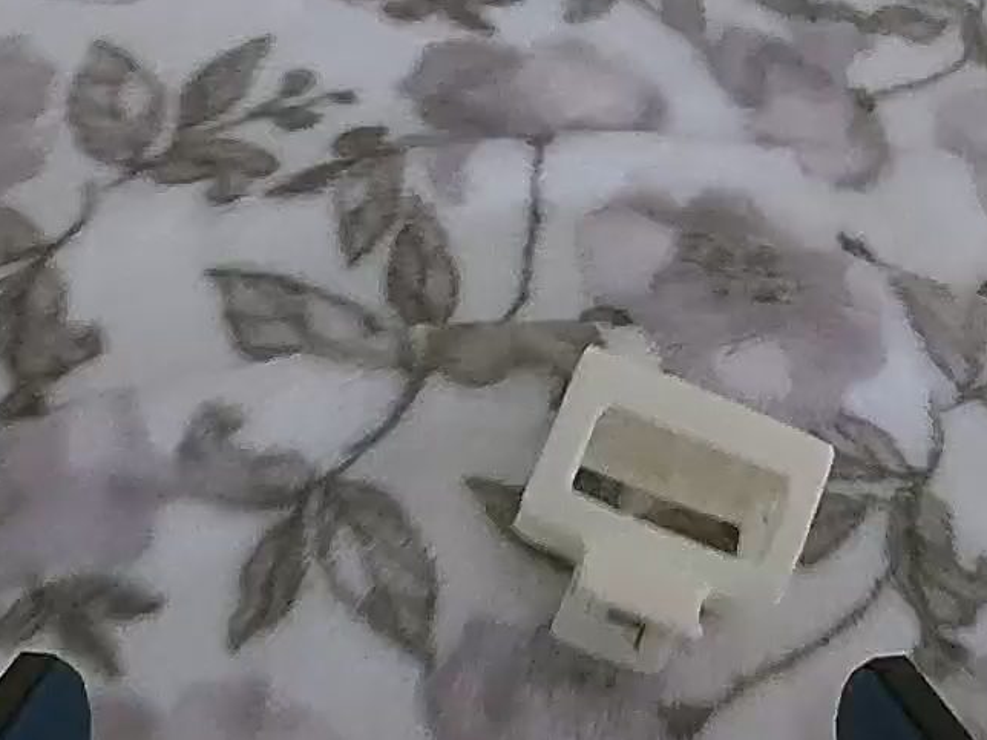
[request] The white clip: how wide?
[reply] 5.0 cm
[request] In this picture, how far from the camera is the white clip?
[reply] 18.1 cm
